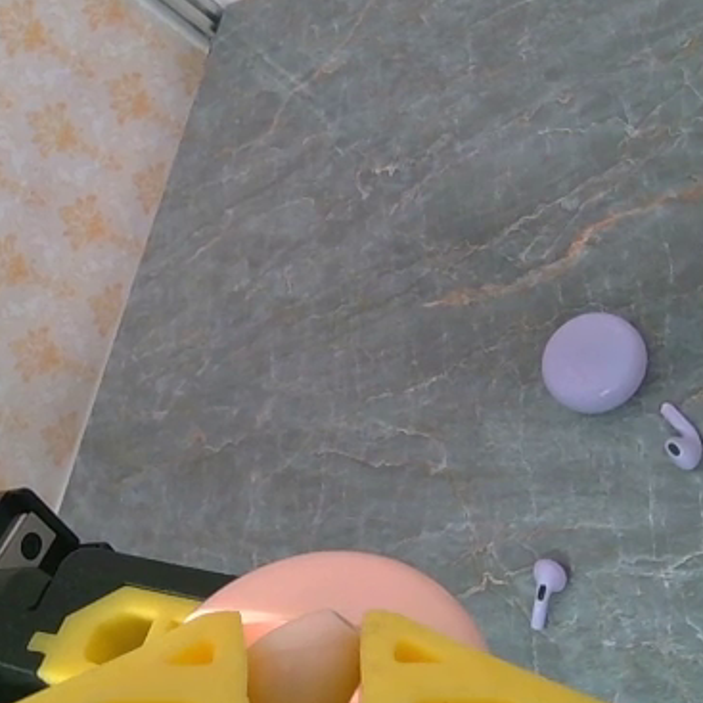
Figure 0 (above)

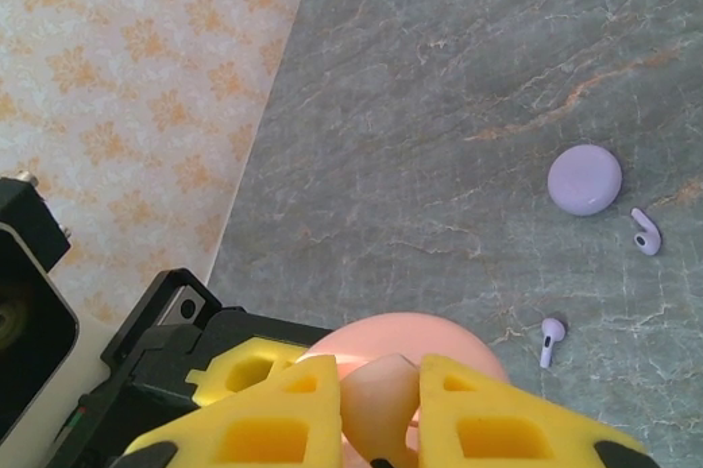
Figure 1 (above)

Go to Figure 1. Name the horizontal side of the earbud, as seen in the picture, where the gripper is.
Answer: left
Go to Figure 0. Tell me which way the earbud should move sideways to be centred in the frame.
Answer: left
